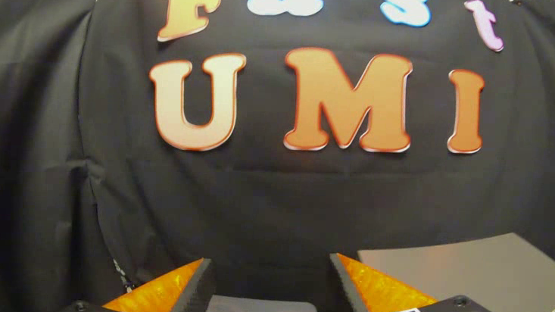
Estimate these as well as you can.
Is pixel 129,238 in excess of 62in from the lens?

No

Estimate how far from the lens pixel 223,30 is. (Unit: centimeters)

68.7cm

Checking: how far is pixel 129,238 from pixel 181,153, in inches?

17.8in

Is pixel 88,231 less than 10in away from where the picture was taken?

No

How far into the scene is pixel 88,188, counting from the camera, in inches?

27.3in

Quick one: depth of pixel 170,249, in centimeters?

81.7cm

